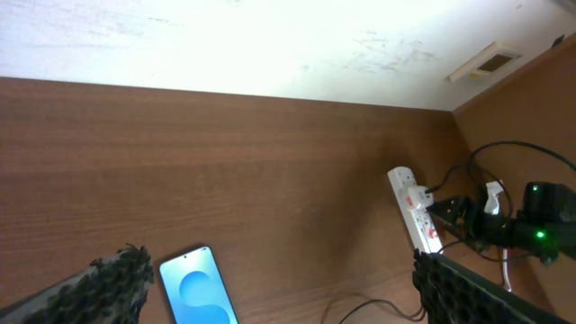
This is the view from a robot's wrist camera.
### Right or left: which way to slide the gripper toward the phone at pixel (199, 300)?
My answer: left.

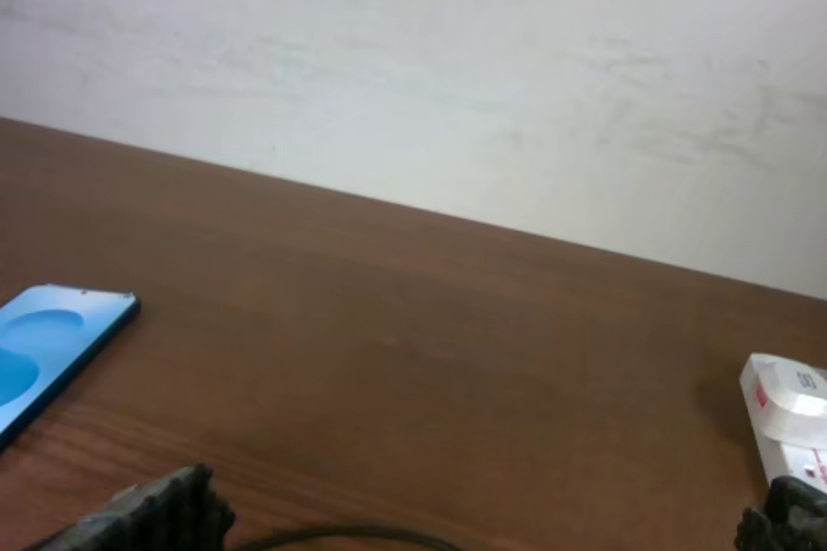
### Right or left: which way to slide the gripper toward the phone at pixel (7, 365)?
My answer: left.

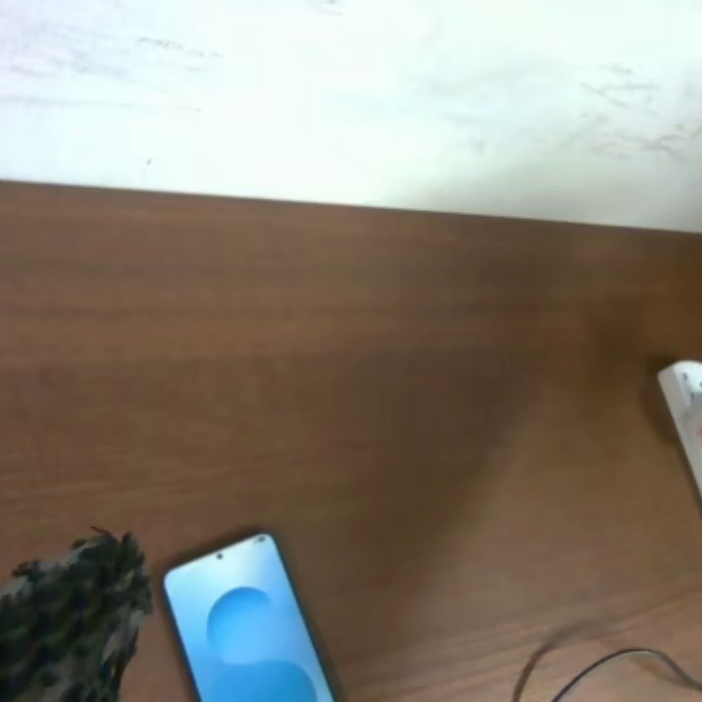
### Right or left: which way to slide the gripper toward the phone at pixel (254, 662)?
My answer: left.

